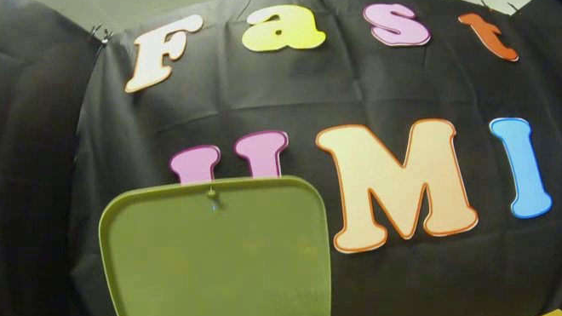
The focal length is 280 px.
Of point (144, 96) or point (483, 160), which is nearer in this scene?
point (483, 160)

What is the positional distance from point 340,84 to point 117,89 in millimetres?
663

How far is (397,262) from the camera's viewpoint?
52.0 cm

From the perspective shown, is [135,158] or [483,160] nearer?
[483,160]

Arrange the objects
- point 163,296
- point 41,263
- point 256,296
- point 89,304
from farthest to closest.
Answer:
point 89,304
point 41,263
point 256,296
point 163,296

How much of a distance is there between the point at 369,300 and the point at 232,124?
22.28 inches

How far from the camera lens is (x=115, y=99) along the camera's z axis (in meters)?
0.74

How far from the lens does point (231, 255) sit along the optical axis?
195 millimetres

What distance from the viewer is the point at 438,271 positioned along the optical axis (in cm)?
49.7

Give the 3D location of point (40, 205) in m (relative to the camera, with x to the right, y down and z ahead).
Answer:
(-0.626, 0.097, 0.498)

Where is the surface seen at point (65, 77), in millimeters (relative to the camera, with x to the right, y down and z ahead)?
(-659, -347, 637)

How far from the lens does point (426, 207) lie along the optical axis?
21.00 inches

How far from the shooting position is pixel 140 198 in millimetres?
176

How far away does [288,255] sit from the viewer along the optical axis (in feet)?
0.69

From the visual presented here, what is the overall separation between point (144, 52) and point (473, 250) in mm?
1142

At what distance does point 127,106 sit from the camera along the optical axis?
2.373ft

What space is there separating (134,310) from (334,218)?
464 mm

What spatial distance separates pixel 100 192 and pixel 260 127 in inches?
20.27

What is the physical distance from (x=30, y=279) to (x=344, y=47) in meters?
1.07

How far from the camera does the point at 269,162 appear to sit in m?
0.60

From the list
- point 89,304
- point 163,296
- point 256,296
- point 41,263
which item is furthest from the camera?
point 89,304

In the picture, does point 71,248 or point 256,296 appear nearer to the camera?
point 256,296

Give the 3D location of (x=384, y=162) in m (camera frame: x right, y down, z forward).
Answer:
(0.227, 0.002, 0.572)
